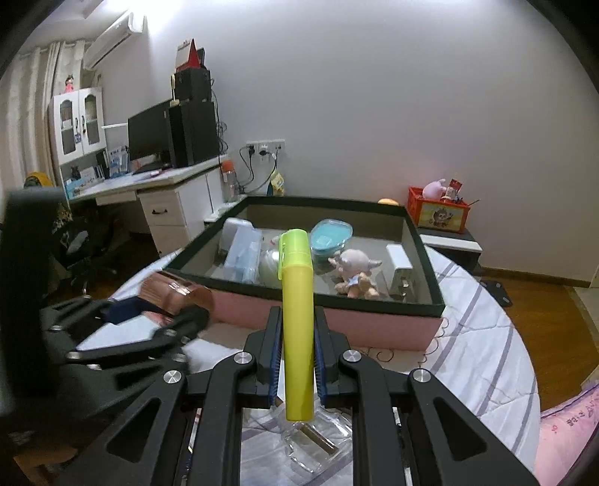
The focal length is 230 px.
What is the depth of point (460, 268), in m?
0.278
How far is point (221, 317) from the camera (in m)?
0.224
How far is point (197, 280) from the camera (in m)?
0.207
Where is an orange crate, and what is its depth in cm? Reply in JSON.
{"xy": [437, 215], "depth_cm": 99.5}
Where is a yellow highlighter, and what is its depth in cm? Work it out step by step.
Pixel: (296, 274)
Edges: (283, 325), (313, 325)
Span in the image = 313 - 283 = 30 px
Physical span ~ 1.3 cm
Distance = focal length * physical span / span in the image = 230 * 1.3 / 30 = 10.0 cm
